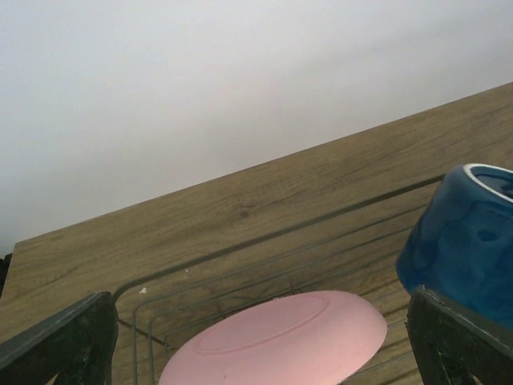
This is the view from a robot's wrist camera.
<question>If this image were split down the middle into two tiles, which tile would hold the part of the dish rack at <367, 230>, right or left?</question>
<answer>right</answer>
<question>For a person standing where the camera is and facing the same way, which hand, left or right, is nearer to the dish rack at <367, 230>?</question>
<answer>right</answer>
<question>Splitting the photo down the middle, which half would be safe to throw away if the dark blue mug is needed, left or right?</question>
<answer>left</answer>
